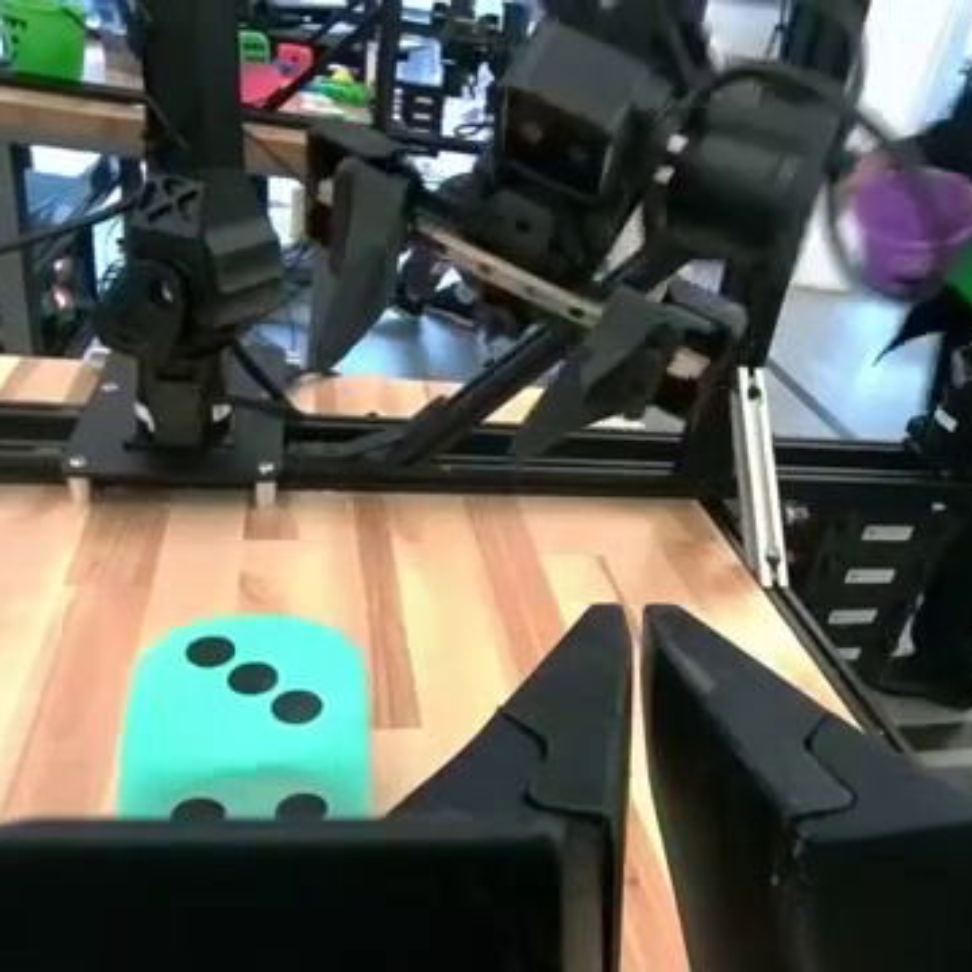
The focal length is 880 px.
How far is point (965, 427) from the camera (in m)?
0.702
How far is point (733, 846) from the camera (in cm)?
7.0
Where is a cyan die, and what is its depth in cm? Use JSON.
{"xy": [244, 741], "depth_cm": 28.7}
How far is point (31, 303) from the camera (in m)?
1.752
